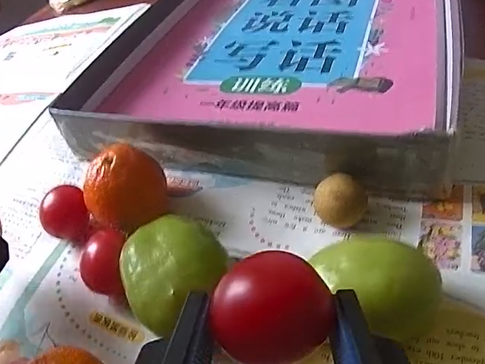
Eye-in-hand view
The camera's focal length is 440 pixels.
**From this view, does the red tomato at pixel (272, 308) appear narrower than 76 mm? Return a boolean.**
true

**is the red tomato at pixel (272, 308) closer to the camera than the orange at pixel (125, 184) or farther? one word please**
closer

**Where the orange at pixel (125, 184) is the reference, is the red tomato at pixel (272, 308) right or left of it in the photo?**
right

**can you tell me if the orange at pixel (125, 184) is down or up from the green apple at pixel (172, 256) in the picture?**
up

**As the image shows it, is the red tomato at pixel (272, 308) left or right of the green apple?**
right

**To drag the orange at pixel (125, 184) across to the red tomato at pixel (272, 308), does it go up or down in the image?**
down

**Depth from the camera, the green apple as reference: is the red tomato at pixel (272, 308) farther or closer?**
closer

